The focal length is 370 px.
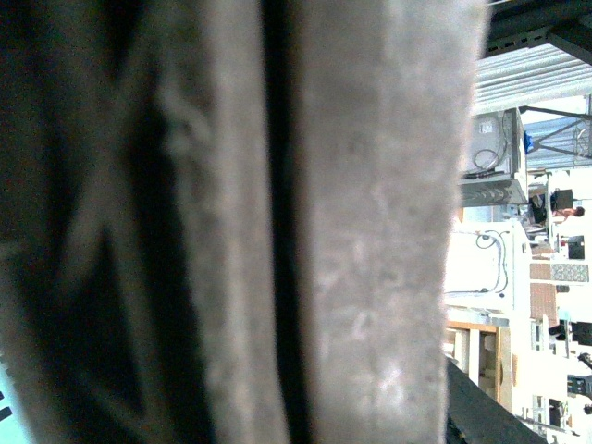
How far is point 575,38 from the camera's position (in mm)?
559

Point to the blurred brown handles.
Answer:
(369,231)
